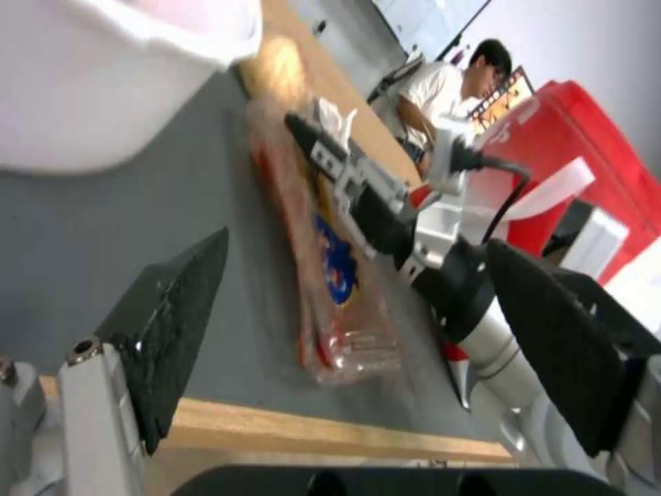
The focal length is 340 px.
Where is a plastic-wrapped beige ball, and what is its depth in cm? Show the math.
Position in the image: (276, 73)
Edges: (243, 84), (304, 63)
Size in the image = √((304 - 243)² + (84 - 63)²) = 65 px
Actual size ≈ 6.4 cm
Distance from the camera = focal length · actual size / size in the image = 340 · 6.4 / 65 = 33.5 cm
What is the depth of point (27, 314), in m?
0.13
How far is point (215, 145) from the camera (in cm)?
26.6
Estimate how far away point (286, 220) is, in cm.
25.5
